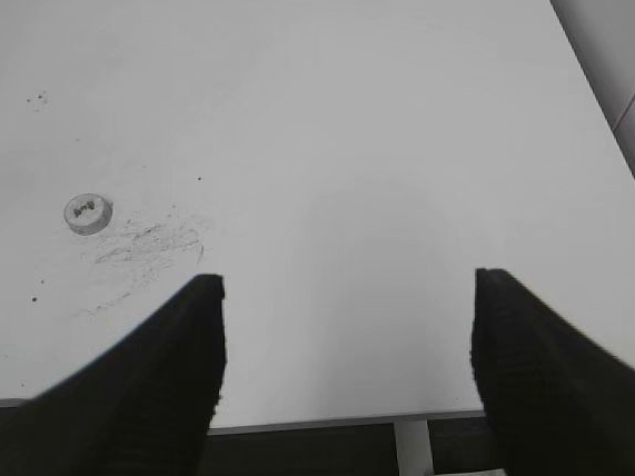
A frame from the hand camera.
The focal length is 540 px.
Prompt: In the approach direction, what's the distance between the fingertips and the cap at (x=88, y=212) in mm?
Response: 262

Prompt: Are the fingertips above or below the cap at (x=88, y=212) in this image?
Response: below

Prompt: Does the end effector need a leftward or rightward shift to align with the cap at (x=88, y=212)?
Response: left

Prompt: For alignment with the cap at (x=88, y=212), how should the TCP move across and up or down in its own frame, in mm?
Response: 186 to the left, 101 down

